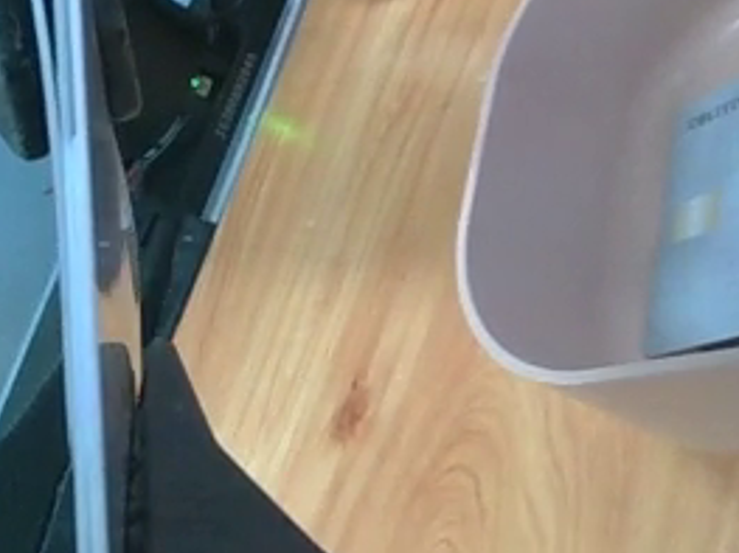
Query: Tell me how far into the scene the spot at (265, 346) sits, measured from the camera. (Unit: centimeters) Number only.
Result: 36.2
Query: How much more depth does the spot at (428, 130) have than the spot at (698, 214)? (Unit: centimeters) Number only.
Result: 10.0
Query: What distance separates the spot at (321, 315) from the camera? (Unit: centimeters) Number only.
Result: 34.4
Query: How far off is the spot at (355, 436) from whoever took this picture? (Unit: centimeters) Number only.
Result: 30.9
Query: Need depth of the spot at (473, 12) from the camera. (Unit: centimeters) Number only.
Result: 34.4
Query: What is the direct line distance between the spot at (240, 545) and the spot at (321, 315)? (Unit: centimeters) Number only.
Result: 26.3
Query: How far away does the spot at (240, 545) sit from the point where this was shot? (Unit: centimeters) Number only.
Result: 8.1
